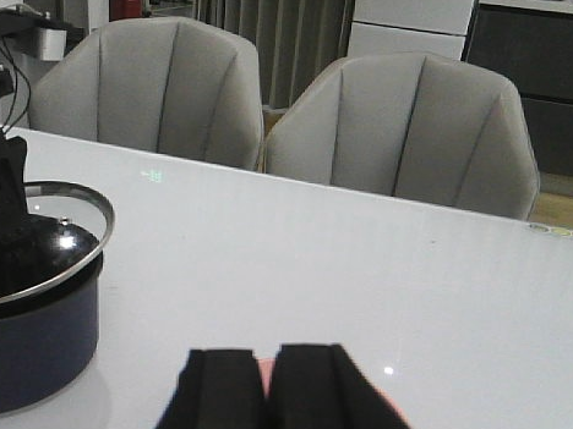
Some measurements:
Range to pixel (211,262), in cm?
I'd estimate 66.5 cm.
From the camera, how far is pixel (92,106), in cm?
Maybe 119.4 cm.
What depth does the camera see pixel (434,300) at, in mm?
Maybe 639 mm.
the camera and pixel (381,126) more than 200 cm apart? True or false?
false
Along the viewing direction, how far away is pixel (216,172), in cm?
I'd say 91.5 cm.
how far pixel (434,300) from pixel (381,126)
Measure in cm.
Looks like 56.3 cm.
